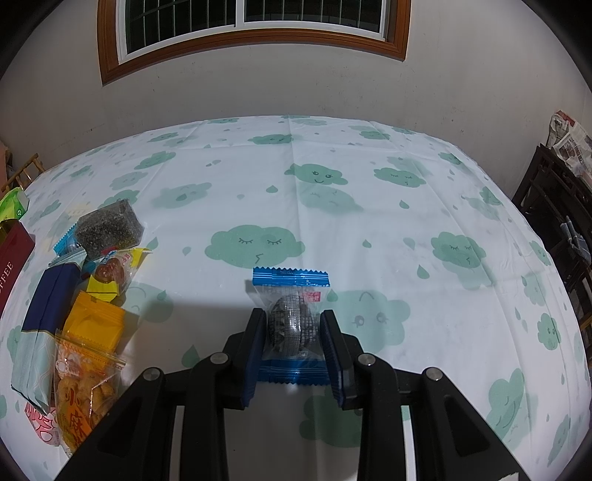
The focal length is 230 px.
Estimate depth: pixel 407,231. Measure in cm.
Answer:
18.3 cm.
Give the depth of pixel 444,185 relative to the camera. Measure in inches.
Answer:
9.8 in.
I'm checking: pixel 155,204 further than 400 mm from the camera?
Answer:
No.
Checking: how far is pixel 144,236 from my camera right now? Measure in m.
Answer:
0.171 m.
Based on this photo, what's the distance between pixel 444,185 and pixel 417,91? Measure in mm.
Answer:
1009 mm.
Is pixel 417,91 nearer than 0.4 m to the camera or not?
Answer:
No.
